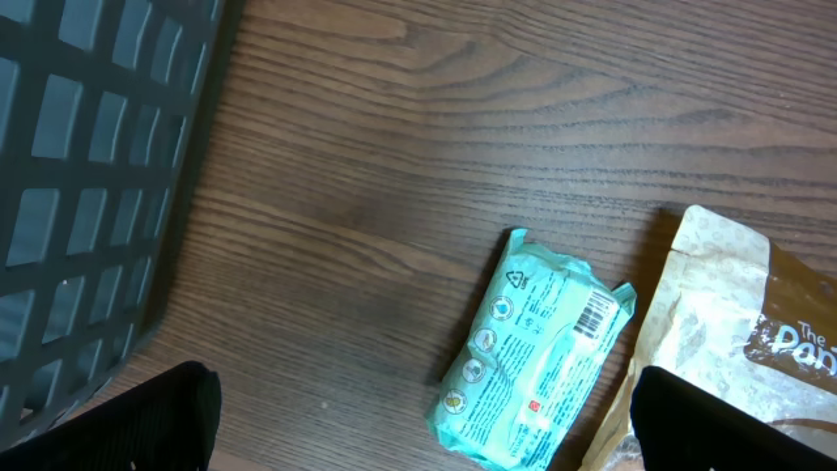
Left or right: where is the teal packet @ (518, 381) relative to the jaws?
Right
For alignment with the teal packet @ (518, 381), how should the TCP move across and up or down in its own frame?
5.3 centimetres to the right; 9.8 centimetres down
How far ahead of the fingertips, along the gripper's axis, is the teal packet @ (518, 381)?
~10.0 centimetres
